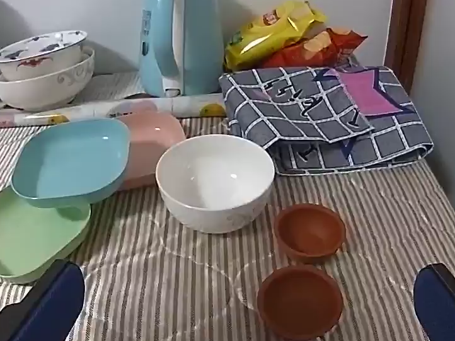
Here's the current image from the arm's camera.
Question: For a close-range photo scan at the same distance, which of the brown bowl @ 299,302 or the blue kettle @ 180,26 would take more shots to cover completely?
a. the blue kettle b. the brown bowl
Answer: a. the blue kettle

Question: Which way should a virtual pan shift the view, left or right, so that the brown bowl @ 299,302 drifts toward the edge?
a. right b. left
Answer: b. left

